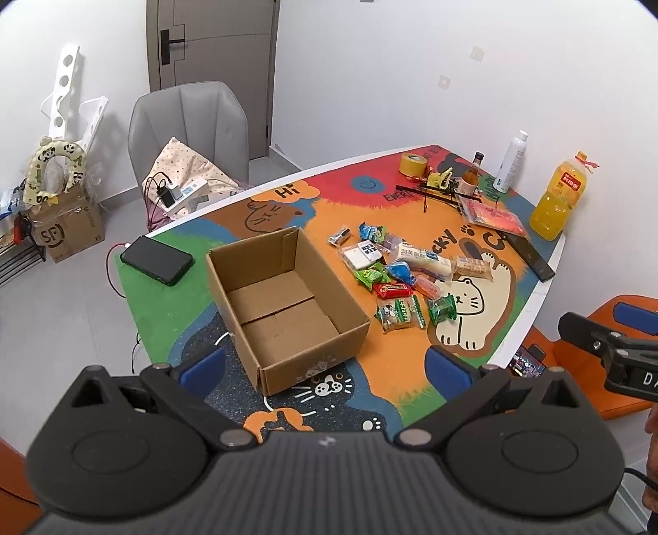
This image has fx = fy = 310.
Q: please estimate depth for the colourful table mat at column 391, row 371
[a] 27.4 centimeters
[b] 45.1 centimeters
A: b
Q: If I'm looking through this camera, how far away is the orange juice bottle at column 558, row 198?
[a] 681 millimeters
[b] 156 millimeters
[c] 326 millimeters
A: a
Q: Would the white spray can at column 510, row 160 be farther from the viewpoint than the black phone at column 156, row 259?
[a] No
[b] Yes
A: b
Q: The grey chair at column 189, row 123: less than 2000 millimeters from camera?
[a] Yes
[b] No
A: a
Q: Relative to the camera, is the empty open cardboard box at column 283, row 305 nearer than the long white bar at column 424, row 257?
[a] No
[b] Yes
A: b
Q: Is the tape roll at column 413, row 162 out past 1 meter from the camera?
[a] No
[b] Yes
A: a
